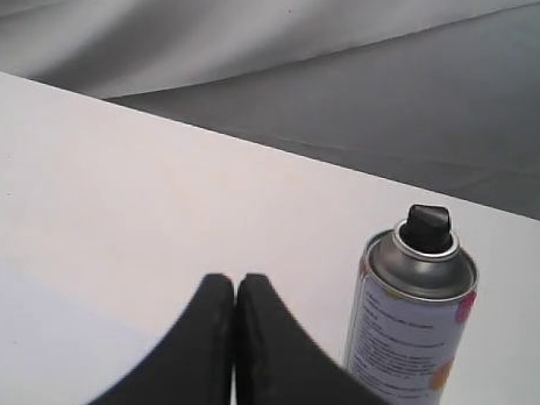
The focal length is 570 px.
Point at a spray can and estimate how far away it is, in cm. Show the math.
Location: (413, 331)
Endpoints: (355, 288), (465, 326)
Size in the image = sqrt((465 - 355)^2 + (326 - 288)^2) = 116 px
True size: about 5.8 cm
Depth = focal length * true size / size in the image = 570 * 5.8 / 116 = 28.5 cm
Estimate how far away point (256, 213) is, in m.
0.558
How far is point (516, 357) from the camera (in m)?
0.419
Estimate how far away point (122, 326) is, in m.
0.436
